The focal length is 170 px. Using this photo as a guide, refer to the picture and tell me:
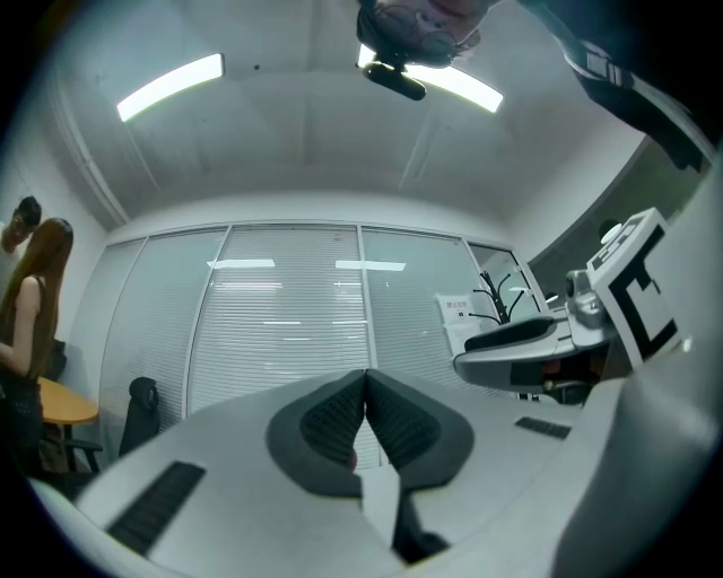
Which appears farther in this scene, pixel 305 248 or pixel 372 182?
pixel 372 182

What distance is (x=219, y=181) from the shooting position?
1.39 m

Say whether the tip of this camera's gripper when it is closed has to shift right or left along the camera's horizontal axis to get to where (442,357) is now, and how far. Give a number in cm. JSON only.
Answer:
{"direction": "right", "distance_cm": 49.2}

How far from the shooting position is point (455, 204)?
71.33 inches

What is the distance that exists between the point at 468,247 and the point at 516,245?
3.600ft

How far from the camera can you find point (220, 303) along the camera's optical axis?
870 millimetres

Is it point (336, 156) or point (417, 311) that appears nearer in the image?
point (417, 311)

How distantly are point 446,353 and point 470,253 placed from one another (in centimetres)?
101.5

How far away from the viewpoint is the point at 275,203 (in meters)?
1.31

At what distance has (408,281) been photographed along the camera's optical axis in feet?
3.82

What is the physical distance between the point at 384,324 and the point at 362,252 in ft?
1.77

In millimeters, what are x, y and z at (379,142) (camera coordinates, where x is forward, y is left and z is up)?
(1640, -212, 1723)

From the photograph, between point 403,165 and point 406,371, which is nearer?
point 406,371

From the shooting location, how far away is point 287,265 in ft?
3.51

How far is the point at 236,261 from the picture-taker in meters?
1.02

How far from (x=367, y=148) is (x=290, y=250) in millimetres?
1617

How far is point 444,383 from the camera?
872mm

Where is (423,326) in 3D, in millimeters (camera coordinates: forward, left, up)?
(1024, -391, -242)

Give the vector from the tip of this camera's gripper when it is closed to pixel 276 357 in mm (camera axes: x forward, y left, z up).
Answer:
(696, 453, -308)

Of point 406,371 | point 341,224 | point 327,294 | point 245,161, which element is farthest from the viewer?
point 245,161

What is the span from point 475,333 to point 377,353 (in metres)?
0.72

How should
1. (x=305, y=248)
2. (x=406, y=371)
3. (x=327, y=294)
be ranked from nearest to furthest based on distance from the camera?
(x=406, y=371) < (x=327, y=294) < (x=305, y=248)

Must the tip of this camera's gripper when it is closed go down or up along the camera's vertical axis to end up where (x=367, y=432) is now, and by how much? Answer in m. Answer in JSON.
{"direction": "down", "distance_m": 0.676}

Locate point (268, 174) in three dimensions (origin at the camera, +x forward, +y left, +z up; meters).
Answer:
(1.521, 1.012, 1.252)

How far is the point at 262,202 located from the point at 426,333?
168.1 cm

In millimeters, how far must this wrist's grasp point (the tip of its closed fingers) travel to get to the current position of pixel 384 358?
868

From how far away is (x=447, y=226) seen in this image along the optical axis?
156.9cm
